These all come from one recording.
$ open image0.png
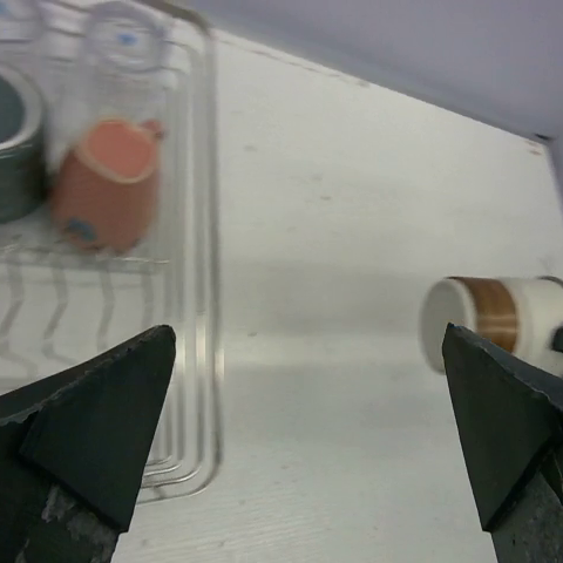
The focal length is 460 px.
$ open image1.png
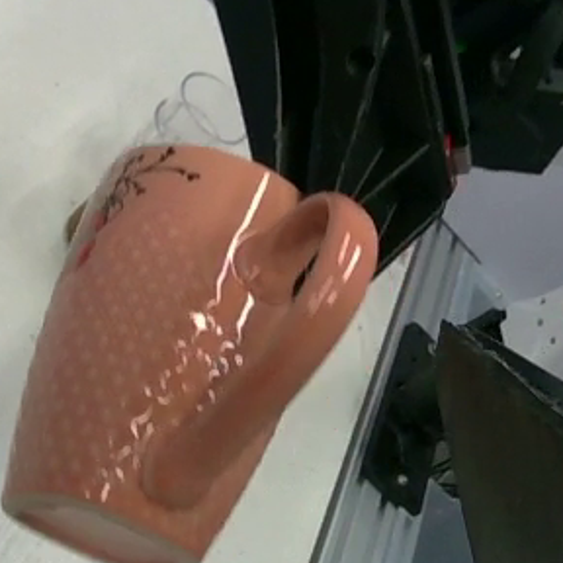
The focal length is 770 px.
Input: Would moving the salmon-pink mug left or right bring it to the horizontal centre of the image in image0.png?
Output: Right.
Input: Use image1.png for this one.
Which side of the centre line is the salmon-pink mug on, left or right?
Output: Left.
